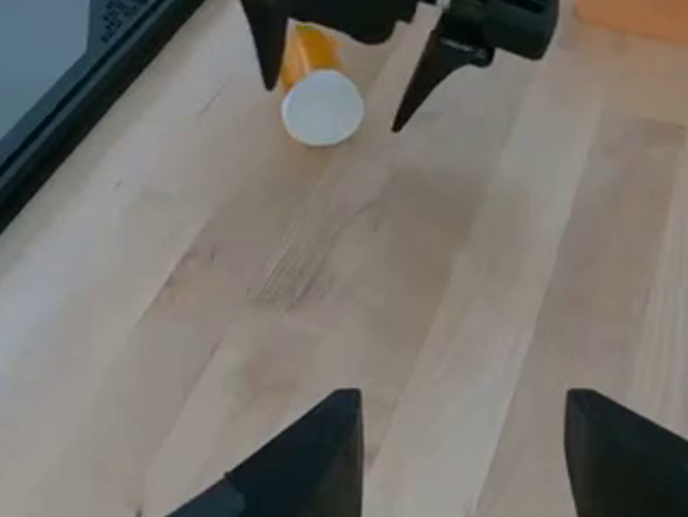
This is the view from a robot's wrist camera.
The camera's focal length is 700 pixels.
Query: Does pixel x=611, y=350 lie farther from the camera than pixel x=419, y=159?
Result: Nope.
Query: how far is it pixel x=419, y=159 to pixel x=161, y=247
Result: 14.9 cm.
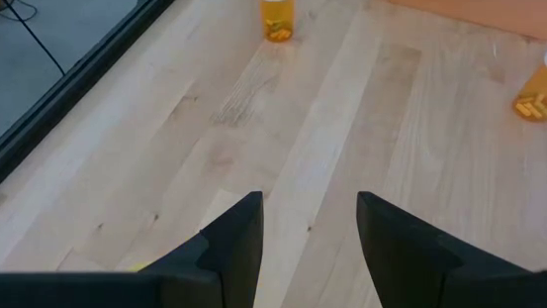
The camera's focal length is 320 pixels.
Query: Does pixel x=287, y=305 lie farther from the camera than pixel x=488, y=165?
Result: Nope.
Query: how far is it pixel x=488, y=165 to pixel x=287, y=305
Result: 22.3 cm.
